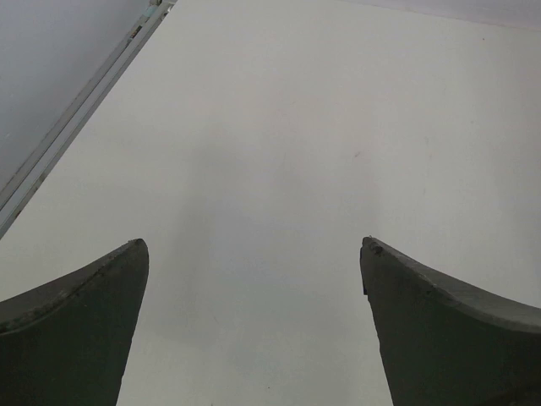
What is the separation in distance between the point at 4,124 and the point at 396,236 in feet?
1.178

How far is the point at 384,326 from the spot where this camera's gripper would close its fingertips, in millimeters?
57

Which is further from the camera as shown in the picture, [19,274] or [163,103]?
[163,103]

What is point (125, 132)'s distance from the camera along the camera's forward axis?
1.078ft

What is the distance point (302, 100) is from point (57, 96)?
10.35 inches

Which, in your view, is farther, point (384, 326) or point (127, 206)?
point (127, 206)

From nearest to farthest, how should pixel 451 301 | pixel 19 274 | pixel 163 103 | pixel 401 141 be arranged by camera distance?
1. pixel 451 301
2. pixel 19 274
3. pixel 401 141
4. pixel 163 103

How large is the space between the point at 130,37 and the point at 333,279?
40.5 cm

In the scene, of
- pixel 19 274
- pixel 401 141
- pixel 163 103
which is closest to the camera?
pixel 19 274

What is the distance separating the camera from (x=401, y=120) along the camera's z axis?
34.7 centimetres

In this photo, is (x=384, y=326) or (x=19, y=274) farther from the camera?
(x=19, y=274)

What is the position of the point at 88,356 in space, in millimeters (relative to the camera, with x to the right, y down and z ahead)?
(-48, 40, 92)

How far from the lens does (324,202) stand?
29.1cm

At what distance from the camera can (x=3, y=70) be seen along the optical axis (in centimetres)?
31.5

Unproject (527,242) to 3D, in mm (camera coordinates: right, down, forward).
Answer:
(192, 29, 277)

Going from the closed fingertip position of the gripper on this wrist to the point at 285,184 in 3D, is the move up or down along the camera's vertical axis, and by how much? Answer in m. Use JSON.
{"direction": "up", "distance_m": 0.033}

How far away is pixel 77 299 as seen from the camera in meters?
0.086

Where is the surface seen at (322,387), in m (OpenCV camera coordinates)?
(0.031, 0.109, 0.215)

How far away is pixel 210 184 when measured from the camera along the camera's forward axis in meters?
0.298

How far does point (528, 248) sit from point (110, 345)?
292 mm

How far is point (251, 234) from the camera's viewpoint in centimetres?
27.2

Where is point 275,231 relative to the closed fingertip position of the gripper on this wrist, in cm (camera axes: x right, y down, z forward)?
(1.0, 0.3, 12.5)

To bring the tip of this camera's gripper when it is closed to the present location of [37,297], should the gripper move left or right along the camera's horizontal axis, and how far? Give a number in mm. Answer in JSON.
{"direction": "left", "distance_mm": 48}

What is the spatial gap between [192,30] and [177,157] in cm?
20.0

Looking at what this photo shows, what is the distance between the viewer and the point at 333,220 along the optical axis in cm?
28.1

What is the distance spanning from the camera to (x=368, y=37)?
423 mm

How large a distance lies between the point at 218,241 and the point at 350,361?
0.120 meters
